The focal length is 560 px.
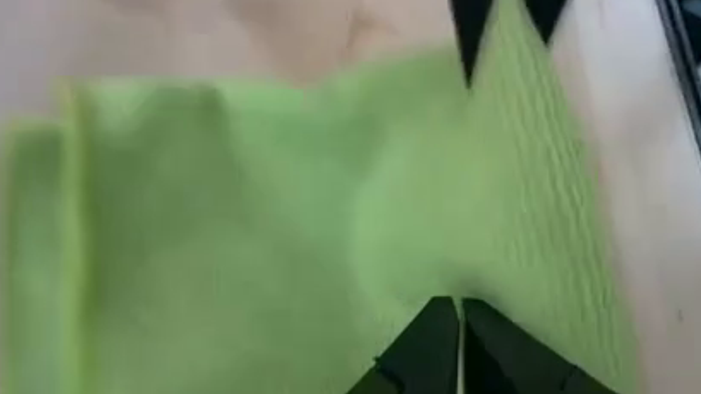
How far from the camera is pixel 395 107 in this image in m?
0.178

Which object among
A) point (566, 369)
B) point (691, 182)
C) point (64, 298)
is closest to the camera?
point (566, 369)

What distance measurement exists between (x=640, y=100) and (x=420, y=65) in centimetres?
13.1

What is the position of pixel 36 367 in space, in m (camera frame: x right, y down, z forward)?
(-0.062, 0.034, 0.115)

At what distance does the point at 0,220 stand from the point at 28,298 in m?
0.020

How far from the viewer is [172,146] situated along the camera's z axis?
0.148 m

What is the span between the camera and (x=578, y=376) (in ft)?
0.224

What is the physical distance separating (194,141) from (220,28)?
0.154 feet

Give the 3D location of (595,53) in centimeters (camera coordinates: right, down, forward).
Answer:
(11.8, -6.9, 25.8)

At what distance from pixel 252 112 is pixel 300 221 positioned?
0.119 feet

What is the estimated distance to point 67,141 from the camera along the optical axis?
0.140 m

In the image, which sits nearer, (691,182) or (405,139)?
(405,139)

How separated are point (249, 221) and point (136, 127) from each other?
3.7cm

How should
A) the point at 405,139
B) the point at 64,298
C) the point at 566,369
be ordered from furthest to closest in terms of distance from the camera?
1. the point at 405,139
2. the point at 64,298
3. the point at 566,369

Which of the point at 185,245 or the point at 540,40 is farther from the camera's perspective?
the point at 185,245

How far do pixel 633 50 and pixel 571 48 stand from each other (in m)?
0.047

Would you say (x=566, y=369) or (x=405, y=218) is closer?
(x=566, y=369)

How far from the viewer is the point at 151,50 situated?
6.50 inches

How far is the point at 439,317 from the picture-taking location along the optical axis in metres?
0.093

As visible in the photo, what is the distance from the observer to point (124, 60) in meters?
0.160

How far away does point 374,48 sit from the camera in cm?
20.2

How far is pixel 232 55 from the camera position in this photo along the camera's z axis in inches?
6.91

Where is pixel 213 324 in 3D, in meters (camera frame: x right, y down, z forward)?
(-0.031, 0.029, 0.130)
